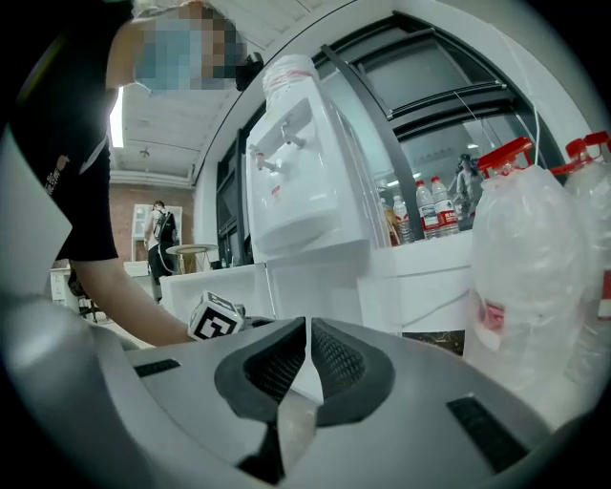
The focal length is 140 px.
Q1. Next: the spot at pixel x=402, y=265 or the spot at pixel x=340, y=131, which is closer to the camera?
A1. the spot at pixel x=340, y=131

Q2. How far off is the spot at pixel x=321, y=137 from whoever took this picture?
A2. about 23.7 cm

Q3. Tell me the distance between the camera and the spot at pixel x=351, y=198.
A3. about 20.8 cm

Q4. depth from camera for the spot at pixel x=175, y=205
A4. about 258.8 cm

Q5. What distance separates the spot at pixel x=283, y=190 from the camera?
A5. about 34.9 cm

Q6. Determine whether the spot at pixel x=210, y=122 is located at a distance greater than 100 cm from the camera.
A6. yes

Q7. Find the real distance, not the image one, between the spot at pixel x=175, y=205 and the spot at pixel x=402, y=265.
A7. about 413.1 cm

